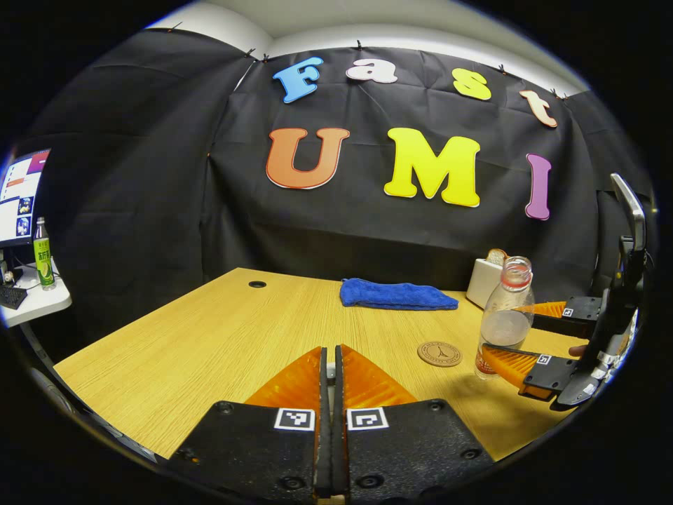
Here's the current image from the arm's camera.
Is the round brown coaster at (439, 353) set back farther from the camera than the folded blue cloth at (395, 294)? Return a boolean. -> False
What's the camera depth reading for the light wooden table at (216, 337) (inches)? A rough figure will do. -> 12 in
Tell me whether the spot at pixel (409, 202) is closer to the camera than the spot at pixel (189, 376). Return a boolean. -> False
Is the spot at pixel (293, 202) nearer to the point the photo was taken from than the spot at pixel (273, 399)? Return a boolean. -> False
